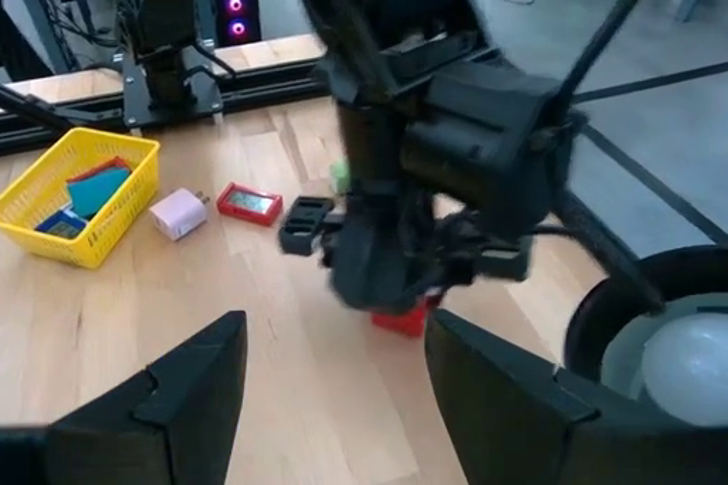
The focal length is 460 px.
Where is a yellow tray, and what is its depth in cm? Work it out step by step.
Location: (33, 199)
Endpoints: (30, 251), (121, 135)
Size in pixels = √((121 − 30)² + (251 − 135)²) = 147 px
Actual size ≈ 15.4 cm
Depth = focal length × actual size ÷ size in pixels = 460 × 15.4 ÷ 147 = 48.2 cm
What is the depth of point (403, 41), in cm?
23.2
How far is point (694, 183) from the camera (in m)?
1.72
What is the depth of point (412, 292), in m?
0.27
